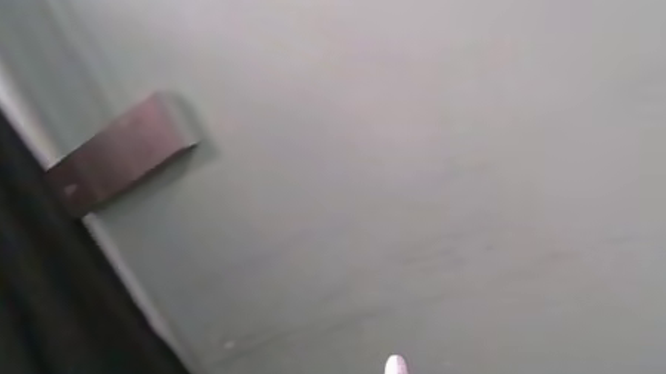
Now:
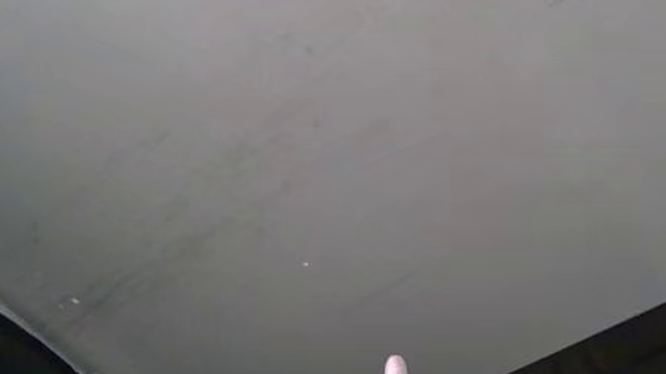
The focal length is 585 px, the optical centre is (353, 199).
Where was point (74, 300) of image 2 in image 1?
[230, 344]
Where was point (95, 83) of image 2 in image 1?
[302, 170]
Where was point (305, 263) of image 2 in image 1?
[446, 364]
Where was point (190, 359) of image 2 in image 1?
out of view
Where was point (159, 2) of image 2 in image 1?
[375, 117]
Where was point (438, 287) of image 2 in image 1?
out of view
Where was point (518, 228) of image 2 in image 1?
out of view
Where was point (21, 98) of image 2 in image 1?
[238, 170]
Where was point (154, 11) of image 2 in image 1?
[370, 123]
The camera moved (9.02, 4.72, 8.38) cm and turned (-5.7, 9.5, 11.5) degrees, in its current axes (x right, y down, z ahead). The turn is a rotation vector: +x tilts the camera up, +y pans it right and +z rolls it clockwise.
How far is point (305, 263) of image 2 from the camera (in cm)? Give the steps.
Same point in image 1: (446, 364)
Lens distortion: small
Corrected for the turn = (446, 364) rotated by (5.7, -9.5, -11.5) degrees = (372, 289)
Shift in x = 372 − 305 = 67 px
Pixels from centre = 372 − 353 = 19 px
Depth = (focal length × move right − pixels from centre × move ahead) ÷ shift = (585 × 9.02 − 19 × 8.38) ÷ 67 = (5276.7 − 159.22) ÷ 67 = 5117.48 ÷ 67 = 76.4 cm
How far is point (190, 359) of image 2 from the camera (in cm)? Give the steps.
Same point in image 1: out of view, so can't triangulate
Depth ≈ 85.5 cm
